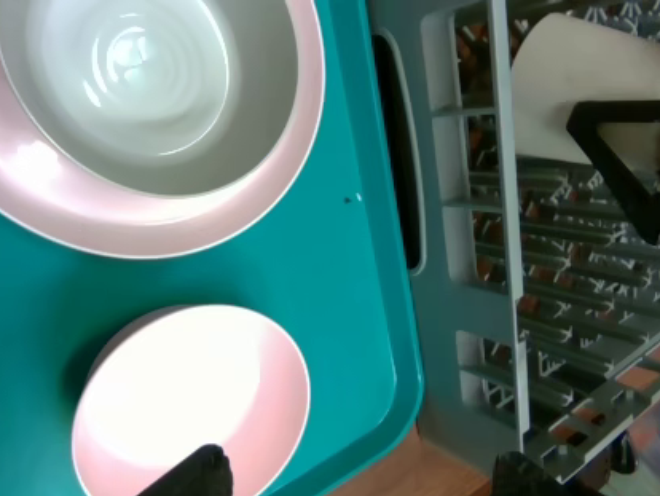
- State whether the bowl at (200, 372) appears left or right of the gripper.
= left
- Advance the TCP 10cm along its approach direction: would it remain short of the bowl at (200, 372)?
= yes
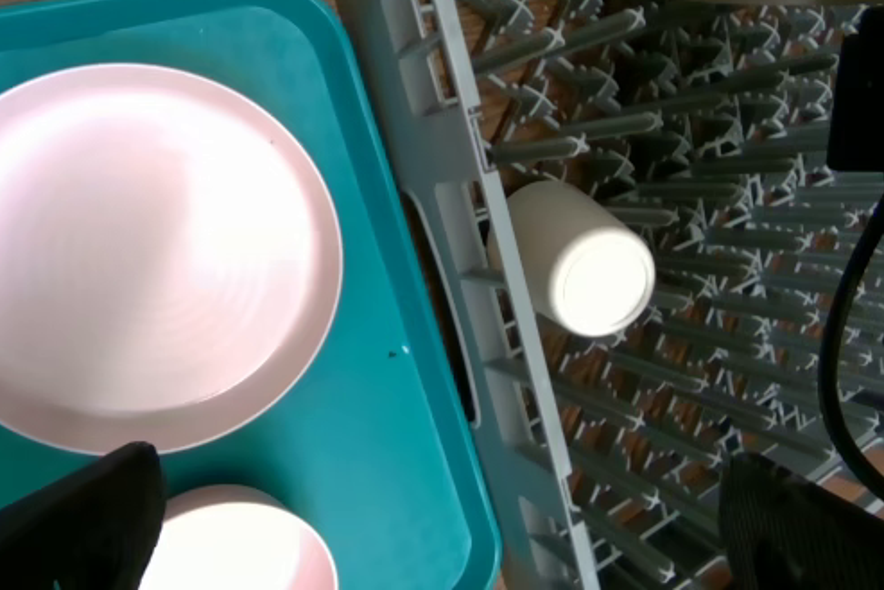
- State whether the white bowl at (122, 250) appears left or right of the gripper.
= left
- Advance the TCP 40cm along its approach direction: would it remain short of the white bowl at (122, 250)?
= no
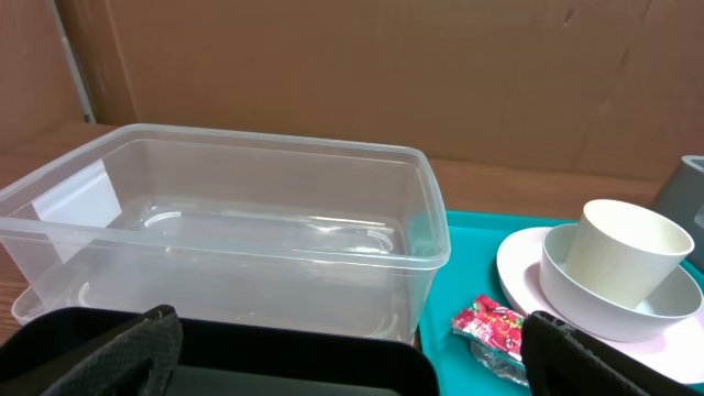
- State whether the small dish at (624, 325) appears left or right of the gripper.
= right
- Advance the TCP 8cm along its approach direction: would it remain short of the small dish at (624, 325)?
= yes
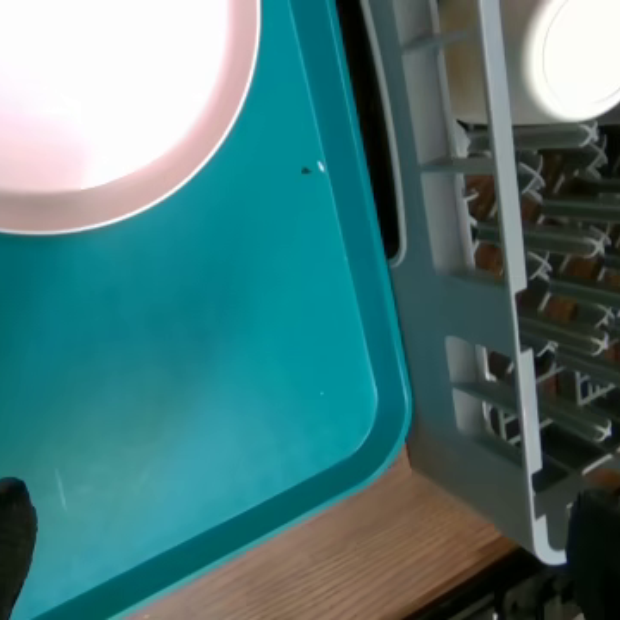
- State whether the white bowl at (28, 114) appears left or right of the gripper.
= left
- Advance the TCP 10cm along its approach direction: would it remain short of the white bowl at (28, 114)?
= yes
